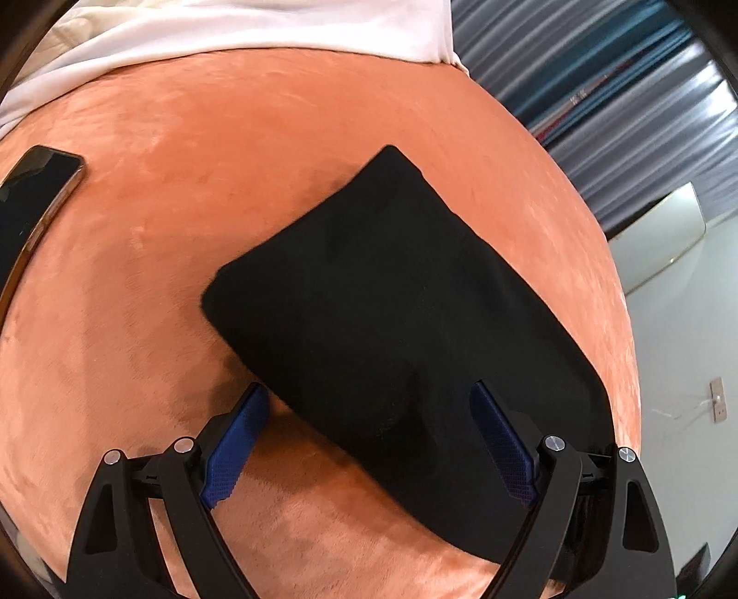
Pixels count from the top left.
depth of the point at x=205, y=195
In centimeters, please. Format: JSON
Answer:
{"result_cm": 13}
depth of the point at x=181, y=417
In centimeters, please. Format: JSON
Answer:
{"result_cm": 8}
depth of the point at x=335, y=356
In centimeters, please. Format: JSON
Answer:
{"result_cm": 12}
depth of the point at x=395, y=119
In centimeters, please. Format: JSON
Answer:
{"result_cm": 28}
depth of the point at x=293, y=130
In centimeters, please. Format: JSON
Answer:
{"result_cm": 18}
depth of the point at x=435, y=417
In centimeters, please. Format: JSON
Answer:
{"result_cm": 14}
